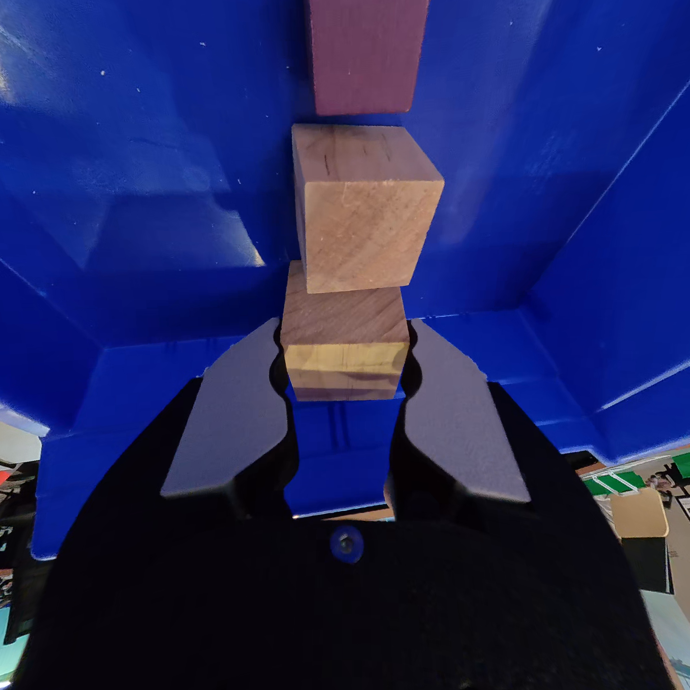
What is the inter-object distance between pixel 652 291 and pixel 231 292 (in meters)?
0.191

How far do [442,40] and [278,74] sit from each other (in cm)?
4.8

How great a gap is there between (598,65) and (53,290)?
0.754 feet

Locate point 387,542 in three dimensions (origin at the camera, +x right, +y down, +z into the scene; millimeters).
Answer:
(7, 34, 49)

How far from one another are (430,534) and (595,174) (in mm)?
161

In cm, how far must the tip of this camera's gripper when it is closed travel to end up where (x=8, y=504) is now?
275.0

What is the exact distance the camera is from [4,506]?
5.672ft

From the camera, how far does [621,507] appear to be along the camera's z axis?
5.670 ft

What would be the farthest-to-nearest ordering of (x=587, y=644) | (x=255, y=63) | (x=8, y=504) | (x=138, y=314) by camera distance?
1. (x=8, y=504)
2. (x=138, y=314)
3. (x=255, y=63)
4. (x=587, y=644)

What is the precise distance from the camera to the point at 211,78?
8.3 centimetres

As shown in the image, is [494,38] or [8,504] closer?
[494,38]

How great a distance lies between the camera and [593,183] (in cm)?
12.8

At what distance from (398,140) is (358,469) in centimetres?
13.8

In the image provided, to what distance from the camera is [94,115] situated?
0.086 metres

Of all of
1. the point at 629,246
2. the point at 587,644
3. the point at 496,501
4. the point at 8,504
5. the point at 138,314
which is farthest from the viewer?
the point at 8,504

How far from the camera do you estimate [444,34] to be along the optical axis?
3.26 inches

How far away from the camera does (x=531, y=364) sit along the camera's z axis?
0.177 m

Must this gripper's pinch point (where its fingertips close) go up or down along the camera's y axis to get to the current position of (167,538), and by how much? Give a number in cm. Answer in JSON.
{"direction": "down", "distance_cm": 4.6}

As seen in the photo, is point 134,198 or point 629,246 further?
point 629,246

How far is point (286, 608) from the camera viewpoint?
0.042 meters

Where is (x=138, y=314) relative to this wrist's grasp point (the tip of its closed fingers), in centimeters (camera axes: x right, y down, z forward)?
(-11.0, -0.5, 1.0)

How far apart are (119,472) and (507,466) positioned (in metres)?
0.086

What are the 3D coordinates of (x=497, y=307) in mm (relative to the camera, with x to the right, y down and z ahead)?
(102, -25, 194)

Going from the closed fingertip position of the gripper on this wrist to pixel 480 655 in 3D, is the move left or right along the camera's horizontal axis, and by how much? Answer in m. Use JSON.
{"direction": "right", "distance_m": 0.017}

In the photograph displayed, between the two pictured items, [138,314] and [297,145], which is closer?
[297,145]

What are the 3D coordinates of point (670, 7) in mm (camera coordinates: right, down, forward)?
(96, -99, 85)

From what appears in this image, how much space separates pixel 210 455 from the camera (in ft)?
0.220
